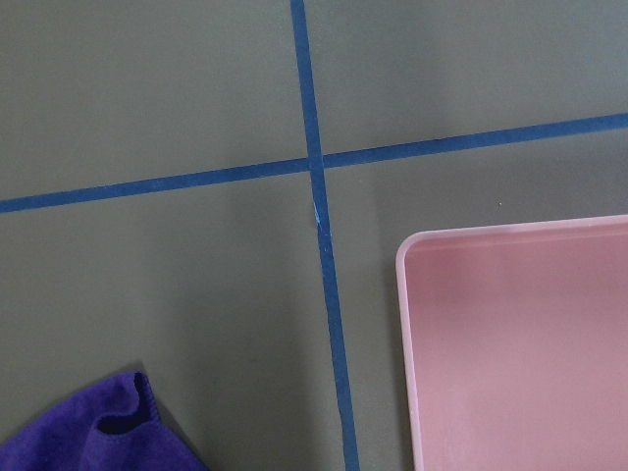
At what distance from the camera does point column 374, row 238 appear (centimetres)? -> 32.9cm
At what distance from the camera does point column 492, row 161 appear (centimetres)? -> 32.3cm
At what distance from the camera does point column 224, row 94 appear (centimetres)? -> 34.0cm
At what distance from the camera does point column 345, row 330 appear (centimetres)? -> 33.0cm
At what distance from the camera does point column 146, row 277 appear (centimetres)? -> 34.4cm
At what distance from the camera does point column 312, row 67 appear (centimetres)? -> 33.5cm
